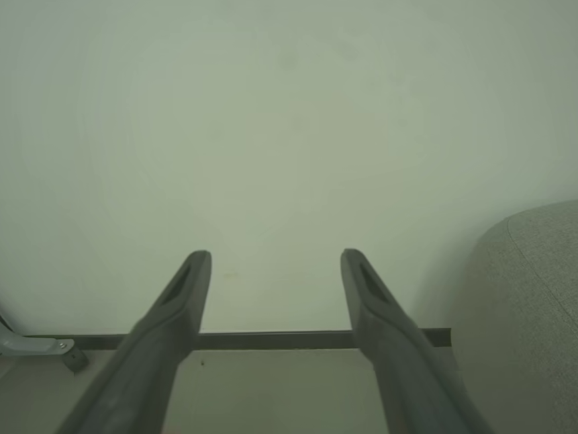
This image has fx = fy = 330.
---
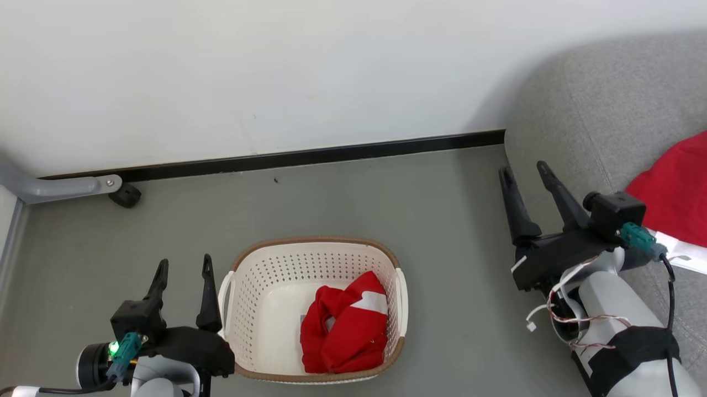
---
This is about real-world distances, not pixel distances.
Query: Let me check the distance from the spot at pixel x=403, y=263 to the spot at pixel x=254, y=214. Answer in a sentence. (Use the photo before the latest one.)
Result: The direct distance between the spot at pixel x=403, y=263 and the spot at pixel x=254, y=214 works out to 0.259 meters.
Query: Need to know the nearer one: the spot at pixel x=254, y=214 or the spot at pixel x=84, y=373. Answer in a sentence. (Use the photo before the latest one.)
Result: In the depth comparison of the spot at pixel x=254, y=214 and the spot at pixel x=84, y=373, the closer one is the spot at pixel x=254, y=214.
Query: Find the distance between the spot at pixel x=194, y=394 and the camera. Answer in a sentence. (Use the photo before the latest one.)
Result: The spot at pixel x=194, y=394 is at a depth of 0.613 meters.
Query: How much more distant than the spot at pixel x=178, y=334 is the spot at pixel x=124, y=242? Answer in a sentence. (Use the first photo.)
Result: The depth of the spot at pixel x=124, y=242 exceeds that of the spot at pixel x=178, y=334 by 0.523 meters.
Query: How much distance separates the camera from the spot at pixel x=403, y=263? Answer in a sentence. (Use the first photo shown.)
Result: The distance from the camera to the spot at pixel x=403, y=263 is 0.538 meters.
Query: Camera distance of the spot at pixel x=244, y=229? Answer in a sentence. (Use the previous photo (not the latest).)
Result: The spot at pixel x=244, y=229 lies at roughly 0.555 meters from the camera.
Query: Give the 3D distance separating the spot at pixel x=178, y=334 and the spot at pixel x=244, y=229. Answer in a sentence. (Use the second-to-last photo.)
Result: The direct distance between the spot at pixel x=178, y=334 and the spot at pixel x=244, y=229 works out to 0.472 meters.
